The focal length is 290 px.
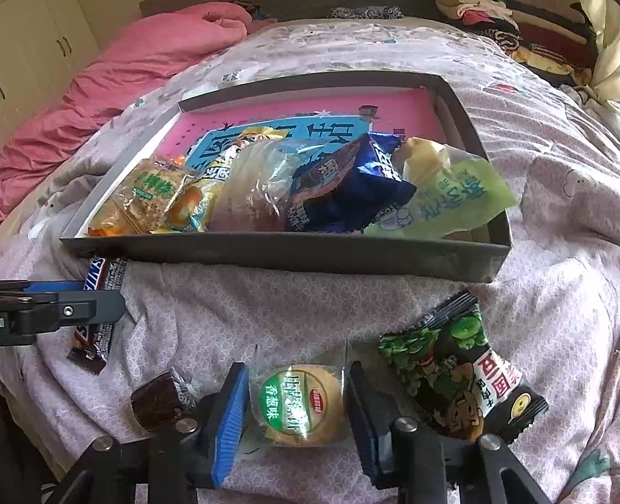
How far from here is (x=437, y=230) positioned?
0.410 feet

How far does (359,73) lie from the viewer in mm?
250

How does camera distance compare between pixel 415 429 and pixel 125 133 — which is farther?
pixel 125 133

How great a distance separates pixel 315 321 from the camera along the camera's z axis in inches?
4.97

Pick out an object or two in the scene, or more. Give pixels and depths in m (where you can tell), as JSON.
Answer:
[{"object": "tray", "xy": [301, 254], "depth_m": 0.127}, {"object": "round biscuit pack", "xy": [303, 402], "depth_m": 0.091}, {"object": "bed", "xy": [583, 230]}]

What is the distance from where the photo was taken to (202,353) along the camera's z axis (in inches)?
5.09

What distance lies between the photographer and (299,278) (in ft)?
0.438

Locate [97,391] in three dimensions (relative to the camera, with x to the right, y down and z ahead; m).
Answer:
(-0.122, 0.075, 0.117)

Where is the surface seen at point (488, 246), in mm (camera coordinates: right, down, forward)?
(70, -5, 98)

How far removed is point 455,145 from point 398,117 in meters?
0.065

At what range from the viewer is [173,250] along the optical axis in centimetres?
14.6

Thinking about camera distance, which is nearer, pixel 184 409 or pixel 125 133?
pixel 184 409

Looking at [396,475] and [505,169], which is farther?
[505,169]

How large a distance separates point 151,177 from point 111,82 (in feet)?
2.133

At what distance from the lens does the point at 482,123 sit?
21.5 centimetres

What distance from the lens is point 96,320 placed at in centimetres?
12.2

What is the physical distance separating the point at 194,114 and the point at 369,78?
8.15 inches

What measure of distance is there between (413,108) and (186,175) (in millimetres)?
199
